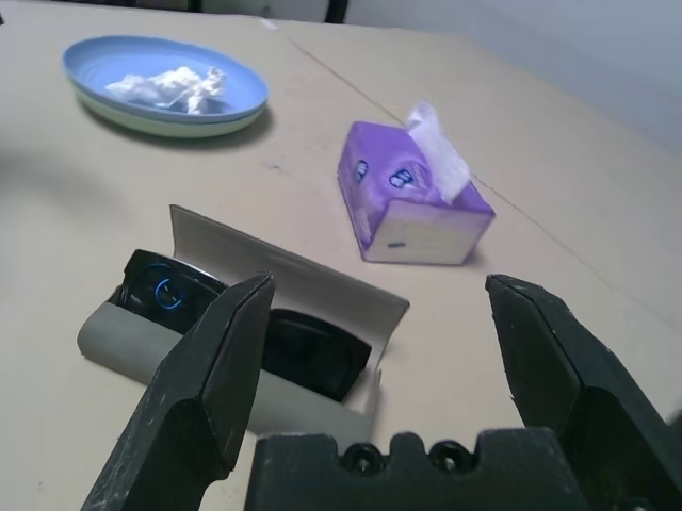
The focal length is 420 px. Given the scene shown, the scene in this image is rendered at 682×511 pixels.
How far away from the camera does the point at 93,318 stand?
20.9cm

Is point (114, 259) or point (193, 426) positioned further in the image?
point (114, 259)

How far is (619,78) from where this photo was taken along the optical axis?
1161 millimetres

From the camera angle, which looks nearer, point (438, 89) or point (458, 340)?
point (458, 340)

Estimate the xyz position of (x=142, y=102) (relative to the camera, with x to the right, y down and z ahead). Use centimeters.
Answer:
(-17.8, -13.8, 38.3)

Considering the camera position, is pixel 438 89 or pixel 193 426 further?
pixel 438 89

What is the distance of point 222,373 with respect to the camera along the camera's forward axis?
3.33 inches

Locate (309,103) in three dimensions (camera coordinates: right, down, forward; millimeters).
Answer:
(-33, -187, 527)

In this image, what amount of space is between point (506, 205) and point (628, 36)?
1.03 metres

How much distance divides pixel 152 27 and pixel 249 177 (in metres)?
0.36

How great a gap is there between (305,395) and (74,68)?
377 mm

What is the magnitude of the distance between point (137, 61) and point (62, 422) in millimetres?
401

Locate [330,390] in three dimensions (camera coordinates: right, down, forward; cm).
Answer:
(-0.3, 7.3, 22.3)

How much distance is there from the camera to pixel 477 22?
145.4 centimetres

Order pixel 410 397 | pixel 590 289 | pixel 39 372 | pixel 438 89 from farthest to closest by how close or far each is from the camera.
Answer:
pixel 438 89 → pixel 590 289 → pixel 410 397 → pixel 39 372

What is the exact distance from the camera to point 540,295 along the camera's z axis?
0.10 m

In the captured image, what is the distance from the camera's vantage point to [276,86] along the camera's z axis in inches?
21.28

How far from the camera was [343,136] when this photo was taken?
48.4 centimetres

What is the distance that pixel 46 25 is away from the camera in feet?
1.63

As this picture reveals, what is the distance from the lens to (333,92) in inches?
22.61

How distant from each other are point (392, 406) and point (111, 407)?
15.0 cm

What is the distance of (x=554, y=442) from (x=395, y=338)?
22.5 cm

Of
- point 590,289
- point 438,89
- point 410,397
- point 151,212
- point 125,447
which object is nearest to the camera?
point 125,447
